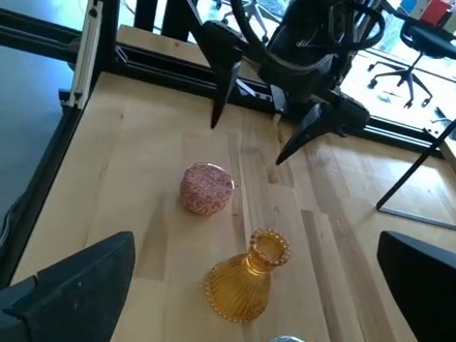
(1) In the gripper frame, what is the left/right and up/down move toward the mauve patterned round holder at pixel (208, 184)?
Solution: left 3.9 cm, down 8.1 cm
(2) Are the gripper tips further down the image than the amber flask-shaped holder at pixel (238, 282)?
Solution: no
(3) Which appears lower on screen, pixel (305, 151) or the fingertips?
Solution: the fingertips
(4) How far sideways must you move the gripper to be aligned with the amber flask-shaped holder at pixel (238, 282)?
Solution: left 0.4 cm
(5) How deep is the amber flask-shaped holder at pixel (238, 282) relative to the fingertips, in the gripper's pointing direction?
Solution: 18.0 cm
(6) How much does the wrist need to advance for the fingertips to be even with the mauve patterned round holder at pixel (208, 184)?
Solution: 27.8 cm
